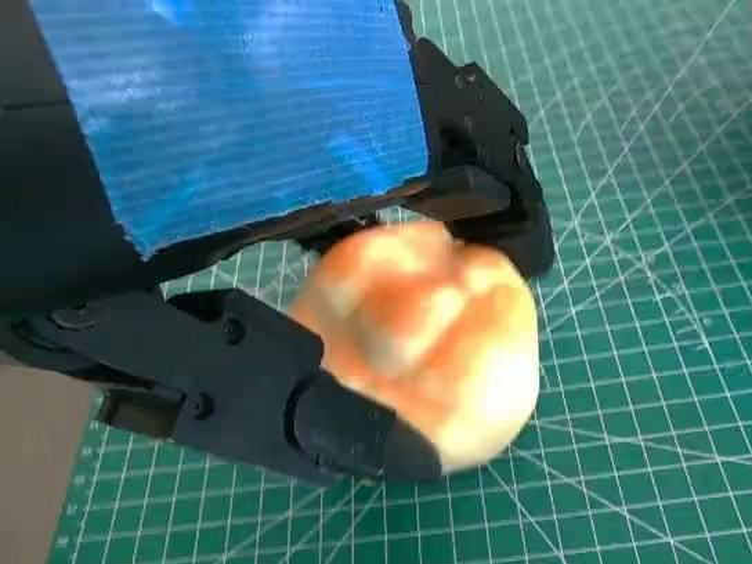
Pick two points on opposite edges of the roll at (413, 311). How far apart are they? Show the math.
True size ≈ 6.6 cm
Edge pixels: (337, 244), (530, 414)
Size in pixels = sqrt((530 - 337)^2 + (414 - 244)^2) = 257 px
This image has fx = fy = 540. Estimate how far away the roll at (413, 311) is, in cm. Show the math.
Distance from the camera = focal length * true size / size in pixels = 540 * 6.6 / 257 = 13.9 cm
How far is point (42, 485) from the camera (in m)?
0.17
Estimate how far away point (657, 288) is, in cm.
18.3
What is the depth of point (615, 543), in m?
0.14
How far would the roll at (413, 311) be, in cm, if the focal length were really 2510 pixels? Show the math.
Distance from the camera = focal length * true size / size in pixels = 2510 * 6.6 / 257 = 64.5 cm
